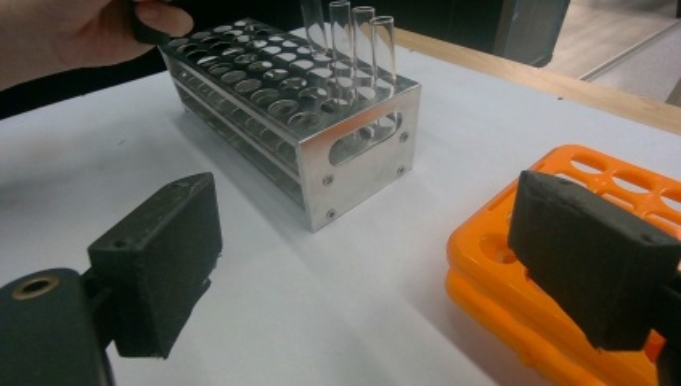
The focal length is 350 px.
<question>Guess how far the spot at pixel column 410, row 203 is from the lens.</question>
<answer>0.255 m</answer>
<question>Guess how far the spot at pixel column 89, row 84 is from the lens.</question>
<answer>0.475 m</answer>
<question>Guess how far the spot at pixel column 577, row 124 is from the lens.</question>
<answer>0.313 m</answer>
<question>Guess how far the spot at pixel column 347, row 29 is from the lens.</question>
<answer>0.248 m</answer>
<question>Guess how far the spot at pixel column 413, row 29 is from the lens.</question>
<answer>1.334 m</answer>
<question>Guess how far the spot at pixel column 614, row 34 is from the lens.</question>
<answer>2.247 m</answer>
